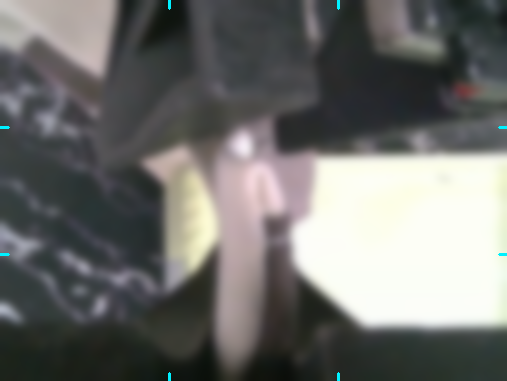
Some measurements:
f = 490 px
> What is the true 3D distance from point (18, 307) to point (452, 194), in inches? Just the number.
14.4
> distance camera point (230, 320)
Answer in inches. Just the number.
3.2
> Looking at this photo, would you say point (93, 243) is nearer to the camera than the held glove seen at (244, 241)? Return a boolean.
false
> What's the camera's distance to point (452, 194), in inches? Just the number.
15.3
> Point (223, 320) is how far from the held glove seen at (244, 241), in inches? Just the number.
0.6
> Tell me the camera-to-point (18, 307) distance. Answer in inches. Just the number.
16.0
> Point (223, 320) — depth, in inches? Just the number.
3.1
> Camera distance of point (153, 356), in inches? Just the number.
1.6
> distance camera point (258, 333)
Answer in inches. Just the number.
3.2
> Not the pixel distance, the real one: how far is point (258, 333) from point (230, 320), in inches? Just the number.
0.2
